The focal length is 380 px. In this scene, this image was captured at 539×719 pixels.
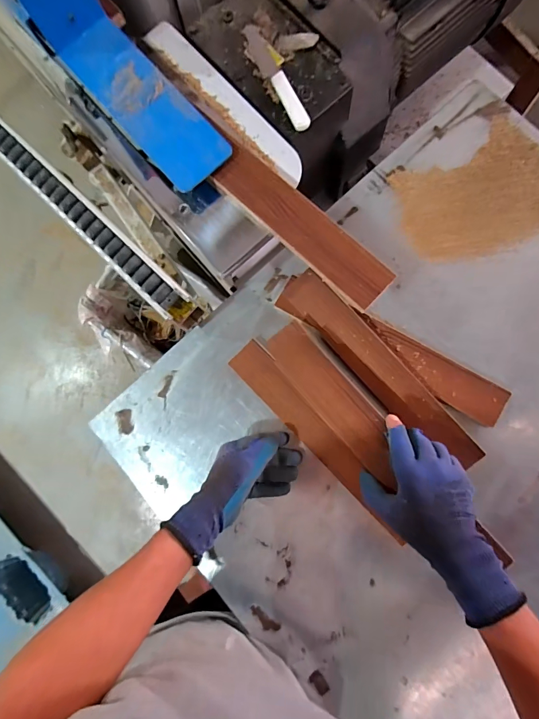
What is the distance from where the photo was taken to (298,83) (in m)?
0.513

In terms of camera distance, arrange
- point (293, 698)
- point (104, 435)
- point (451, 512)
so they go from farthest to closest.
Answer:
point (104, 435) → point (451, 512) → point (293, 698)

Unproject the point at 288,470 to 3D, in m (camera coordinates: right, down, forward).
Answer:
(0.026, 0.158, 0.537)

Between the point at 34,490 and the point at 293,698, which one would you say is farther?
the point at 34,490

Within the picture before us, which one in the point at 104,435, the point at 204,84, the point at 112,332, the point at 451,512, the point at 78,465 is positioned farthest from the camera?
the point at 78,465

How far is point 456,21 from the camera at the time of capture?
1.940 feet

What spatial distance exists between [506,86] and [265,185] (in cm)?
72.2

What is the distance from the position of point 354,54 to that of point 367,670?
83.4 centimetres

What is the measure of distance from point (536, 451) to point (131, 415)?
0.583 m

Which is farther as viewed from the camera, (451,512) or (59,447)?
(59,447)

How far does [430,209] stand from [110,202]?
2.370 ft

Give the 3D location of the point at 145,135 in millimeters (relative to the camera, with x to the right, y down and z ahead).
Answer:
(-150, -273, 459)

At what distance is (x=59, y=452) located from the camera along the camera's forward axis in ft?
4.603

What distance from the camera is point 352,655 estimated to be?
1.662 ft

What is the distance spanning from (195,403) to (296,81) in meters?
0.471

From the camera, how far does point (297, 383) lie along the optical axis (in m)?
0.496

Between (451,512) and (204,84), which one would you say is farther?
(204,84)

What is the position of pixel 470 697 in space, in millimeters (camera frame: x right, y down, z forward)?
(259, 435, 487)

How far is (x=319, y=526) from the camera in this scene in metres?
0.529

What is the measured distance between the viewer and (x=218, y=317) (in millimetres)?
575

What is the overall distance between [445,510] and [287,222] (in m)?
0.354

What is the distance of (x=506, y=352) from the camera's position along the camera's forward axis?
55.2cm

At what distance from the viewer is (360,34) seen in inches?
20.43
